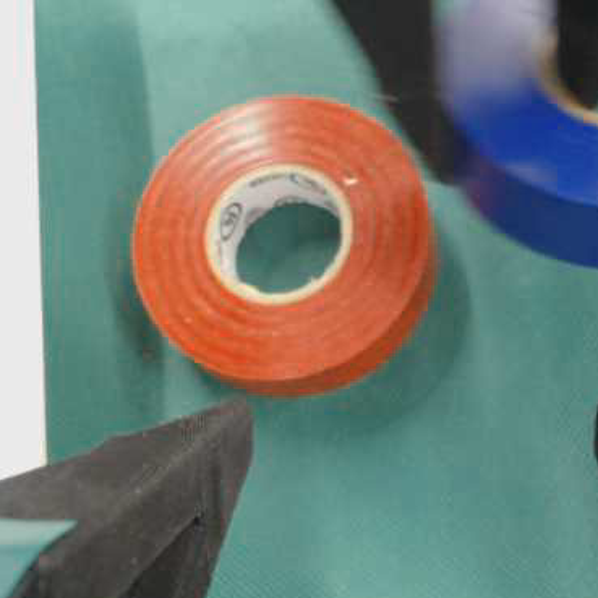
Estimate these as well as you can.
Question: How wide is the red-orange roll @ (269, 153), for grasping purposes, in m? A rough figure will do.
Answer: 0.07 m, roughly.

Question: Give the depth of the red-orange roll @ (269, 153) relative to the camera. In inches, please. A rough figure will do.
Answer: It's about 10 in away.

